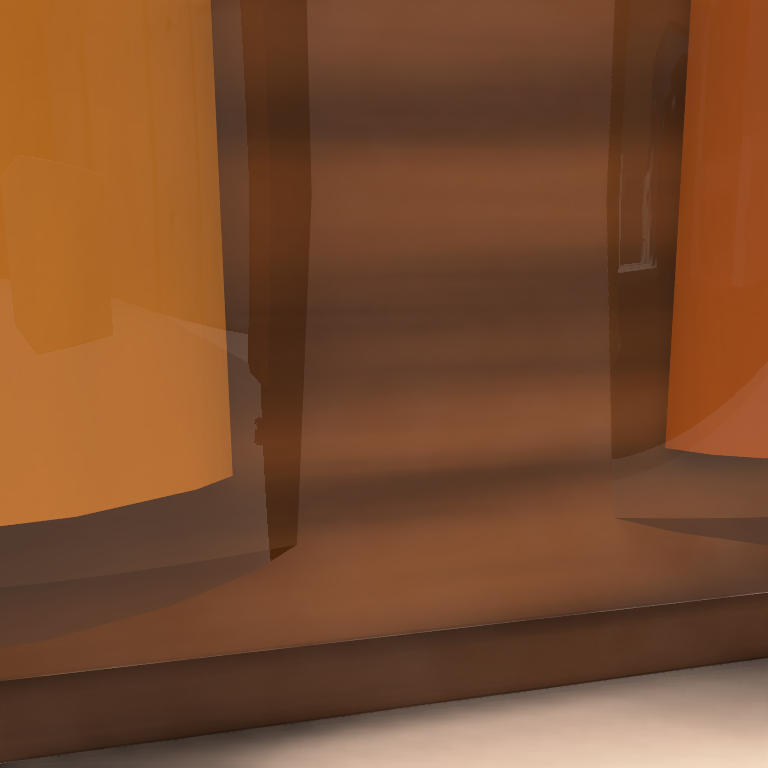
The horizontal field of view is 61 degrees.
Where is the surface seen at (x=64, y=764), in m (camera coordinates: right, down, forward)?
(-0.087, 0.103, 0.176)

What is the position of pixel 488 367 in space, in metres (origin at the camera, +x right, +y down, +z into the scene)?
(0.028, -0.004, 0.175)

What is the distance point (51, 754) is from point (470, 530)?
0.428 ft

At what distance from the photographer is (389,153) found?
16.2 centimetres

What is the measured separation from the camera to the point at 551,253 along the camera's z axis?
0.571ft

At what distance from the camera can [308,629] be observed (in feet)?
0.579

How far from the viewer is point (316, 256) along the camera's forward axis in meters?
0.162

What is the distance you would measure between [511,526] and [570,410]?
0.121ft

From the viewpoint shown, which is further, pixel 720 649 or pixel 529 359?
pixel 720 649

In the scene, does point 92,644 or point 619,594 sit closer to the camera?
point 92,644

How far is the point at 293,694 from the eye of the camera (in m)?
0.189

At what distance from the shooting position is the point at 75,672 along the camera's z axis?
0.176 m

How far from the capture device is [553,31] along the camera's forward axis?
16.5cm

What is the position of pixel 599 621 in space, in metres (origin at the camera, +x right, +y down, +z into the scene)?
(0.068, 0.075, 0.206)

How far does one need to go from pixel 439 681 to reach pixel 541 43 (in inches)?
7.16

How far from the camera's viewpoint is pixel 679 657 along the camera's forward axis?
214 millimetres

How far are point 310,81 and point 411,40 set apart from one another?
27mm

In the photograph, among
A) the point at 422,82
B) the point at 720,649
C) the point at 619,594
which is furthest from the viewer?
the point at 720,649

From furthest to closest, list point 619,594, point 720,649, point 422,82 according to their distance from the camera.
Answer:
point 720,649 → point 619,594 → point 422,82

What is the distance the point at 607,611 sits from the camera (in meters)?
0.206

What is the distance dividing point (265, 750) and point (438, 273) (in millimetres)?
140

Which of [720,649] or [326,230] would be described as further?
[720,649]

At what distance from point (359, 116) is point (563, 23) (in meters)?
0.059
